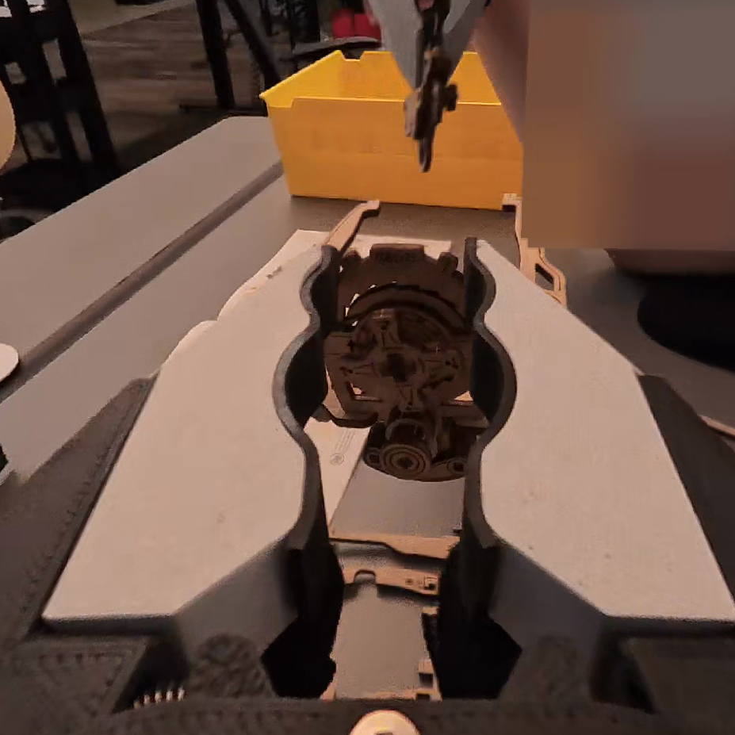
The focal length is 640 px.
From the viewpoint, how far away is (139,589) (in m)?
0.070

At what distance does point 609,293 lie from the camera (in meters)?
0.454

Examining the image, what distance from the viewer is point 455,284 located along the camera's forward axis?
140 millimetres

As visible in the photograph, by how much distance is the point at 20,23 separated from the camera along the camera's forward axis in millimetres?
1749

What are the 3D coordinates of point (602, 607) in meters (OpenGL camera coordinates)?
(0.024, -0.024, -0.065)

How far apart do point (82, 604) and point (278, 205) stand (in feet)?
1.910

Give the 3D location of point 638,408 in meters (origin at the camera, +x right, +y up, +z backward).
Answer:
(0.038, -0.005, -0.087)

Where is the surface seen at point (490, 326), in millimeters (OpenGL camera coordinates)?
(21, 7, -104)

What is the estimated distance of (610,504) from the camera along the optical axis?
2.95 inches

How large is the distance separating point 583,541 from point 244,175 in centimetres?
67.9

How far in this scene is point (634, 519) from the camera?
73 mm

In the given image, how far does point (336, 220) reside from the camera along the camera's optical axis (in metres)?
0.585

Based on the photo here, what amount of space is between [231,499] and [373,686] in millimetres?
200

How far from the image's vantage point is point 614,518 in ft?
0.241

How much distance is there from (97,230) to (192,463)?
580 mm

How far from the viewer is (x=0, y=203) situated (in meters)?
2.478
